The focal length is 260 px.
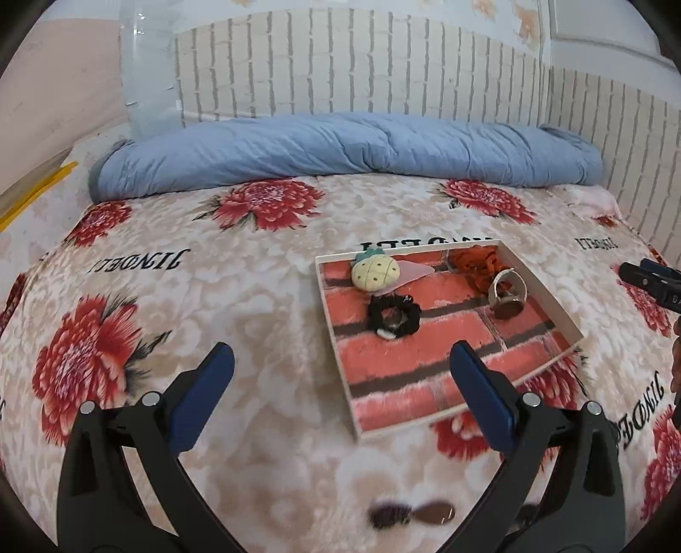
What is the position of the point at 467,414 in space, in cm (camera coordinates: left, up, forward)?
(-12.9, -14.7, 21.7)

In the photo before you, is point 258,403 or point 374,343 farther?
point 374,343

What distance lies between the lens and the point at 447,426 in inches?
8.25

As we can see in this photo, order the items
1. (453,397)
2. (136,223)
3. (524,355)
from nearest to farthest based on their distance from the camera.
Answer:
(453,397)
(524,355)
(136,223)

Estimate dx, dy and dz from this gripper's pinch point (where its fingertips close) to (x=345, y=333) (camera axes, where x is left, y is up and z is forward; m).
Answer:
(-0.006, -0.037, 0.166)

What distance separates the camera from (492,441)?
6.3cm

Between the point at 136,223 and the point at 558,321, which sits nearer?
the point at 558,321

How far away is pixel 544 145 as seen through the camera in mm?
674

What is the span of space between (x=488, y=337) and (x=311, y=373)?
0.727 ft

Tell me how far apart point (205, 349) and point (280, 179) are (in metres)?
0.53

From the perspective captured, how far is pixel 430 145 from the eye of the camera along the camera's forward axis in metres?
0.68

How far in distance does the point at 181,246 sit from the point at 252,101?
788 mm

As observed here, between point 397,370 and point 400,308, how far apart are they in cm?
8.5

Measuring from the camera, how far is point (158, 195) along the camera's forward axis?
65.6 centimetres

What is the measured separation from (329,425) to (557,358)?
10.68 inches

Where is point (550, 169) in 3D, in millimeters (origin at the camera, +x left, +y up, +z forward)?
(-756, 365, 669)

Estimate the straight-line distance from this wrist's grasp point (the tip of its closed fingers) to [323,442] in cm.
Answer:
14.0

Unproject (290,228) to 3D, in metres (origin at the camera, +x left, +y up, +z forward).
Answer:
(0.092, 0.080, 0.482)

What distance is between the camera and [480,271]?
0.35 meters

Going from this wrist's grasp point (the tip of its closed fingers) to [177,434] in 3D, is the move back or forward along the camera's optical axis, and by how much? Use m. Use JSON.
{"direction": "back", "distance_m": 0.073}

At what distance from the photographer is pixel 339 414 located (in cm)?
22.2

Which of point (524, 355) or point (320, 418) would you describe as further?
point (524, 355)

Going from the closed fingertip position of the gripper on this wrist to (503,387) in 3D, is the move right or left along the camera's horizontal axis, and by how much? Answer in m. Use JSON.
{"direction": "right", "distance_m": 0.057}

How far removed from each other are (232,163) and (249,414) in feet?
2.06

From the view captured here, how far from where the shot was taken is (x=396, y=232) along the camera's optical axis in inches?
18.60

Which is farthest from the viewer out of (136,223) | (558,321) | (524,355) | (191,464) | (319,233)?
(136,223)

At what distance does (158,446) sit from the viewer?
44 mm
